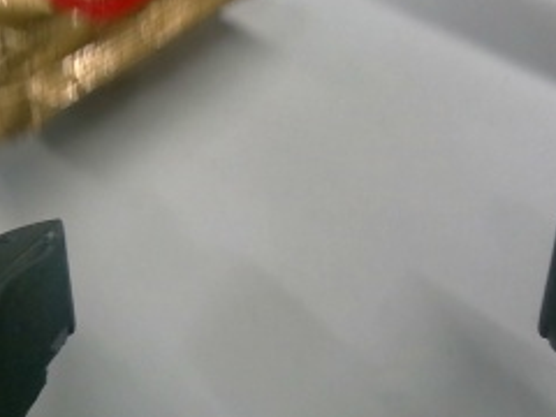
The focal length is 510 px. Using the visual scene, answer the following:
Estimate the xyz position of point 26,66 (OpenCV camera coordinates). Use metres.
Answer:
(-0.064, -0.036, 0.125)

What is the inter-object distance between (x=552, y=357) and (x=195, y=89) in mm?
125

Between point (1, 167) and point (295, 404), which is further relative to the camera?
point (1, 167)

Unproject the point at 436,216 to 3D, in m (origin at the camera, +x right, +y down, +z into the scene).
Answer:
(0.043, 0.002, 0.138)

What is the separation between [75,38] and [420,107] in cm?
10.1

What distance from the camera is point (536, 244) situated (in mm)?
133

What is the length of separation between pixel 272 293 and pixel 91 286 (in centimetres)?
4.9

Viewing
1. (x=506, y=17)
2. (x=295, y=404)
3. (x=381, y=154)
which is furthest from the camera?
(x=506, y=17)

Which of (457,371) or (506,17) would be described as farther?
(506,17)

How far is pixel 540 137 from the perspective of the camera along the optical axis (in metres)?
0.147

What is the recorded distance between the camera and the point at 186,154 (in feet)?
0.497

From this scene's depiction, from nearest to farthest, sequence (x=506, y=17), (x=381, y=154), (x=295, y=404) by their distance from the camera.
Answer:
1. (x=295, y=404)
2. (x=381, y=154)
3. (x=506, y=17)

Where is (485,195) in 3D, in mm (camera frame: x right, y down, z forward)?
(57, -3, 140)

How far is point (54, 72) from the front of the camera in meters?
0.126

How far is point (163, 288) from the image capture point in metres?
0.133

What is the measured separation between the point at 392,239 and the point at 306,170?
3.1cm

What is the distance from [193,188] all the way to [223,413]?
0.204 feet

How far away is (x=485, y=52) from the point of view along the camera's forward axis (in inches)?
6.41

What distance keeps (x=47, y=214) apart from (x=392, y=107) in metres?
0.108

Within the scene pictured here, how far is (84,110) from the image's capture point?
16.1 centimetres

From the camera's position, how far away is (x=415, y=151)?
14.8 cm

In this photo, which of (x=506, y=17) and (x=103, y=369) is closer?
(x=103, y=369)

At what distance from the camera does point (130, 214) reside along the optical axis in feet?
0.470
